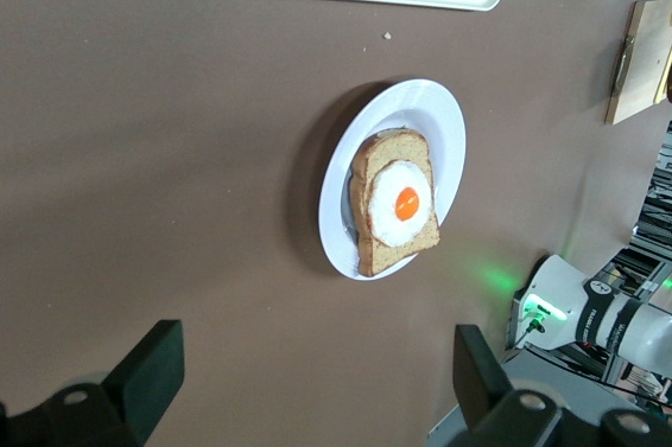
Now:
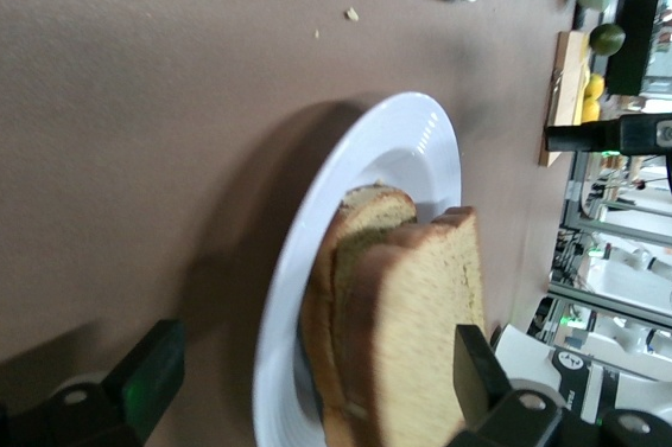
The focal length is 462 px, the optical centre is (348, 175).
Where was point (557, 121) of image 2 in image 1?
[628, 82]
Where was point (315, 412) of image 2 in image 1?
[354, 238]
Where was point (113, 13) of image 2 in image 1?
[273, 57]
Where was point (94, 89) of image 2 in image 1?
[266, 85]
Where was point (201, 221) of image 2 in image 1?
[303, 137]
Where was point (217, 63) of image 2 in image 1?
[312, 70]
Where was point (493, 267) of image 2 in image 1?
[534, 202]
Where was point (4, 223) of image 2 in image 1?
[238, 131]
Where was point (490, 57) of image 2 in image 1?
[522, 40]
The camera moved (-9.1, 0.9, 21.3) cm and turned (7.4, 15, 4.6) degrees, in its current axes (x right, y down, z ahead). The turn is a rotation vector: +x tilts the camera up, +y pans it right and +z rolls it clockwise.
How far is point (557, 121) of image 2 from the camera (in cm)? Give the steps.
Same point in image 1: (628, 82)
Lens distortion: small
With the camera's turn undone = (628, 82) rotated by (-7.4, -15, -4.6) degrees = (474, 135)
Parallax in x = 474 - 557 = -83 px
Pixels from centre = 474 - 348 = 126 px
Depth = (focal length × move right - pixels from centre × move ahead) / parallax = (462 × (-9.1) - 126 × 21.3) / (-83) = (-4204.2 - 2683.8) / (-83) = -6888 / (-83) = 83.0 cm
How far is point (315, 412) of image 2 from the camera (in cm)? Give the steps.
Same point in image 1: (354, 238)
Lens distortion: small
With the camera's turn undone = (354, 238) rotated by (-7.4, -15, -4.6) degrees = (237, 308)
Parallax in y = 308 - 412 = -104 px
Pixels from centre = 308 - 175 = 133 px
Depth = (focal length × move down - pixels from centre × move ahead) / parallax = (462 × 0.9 - 133 × 21.3) / (-104) = (415.8 - 2832.9) / (-104) = -2417.1 / (-104) = 23.2 cm
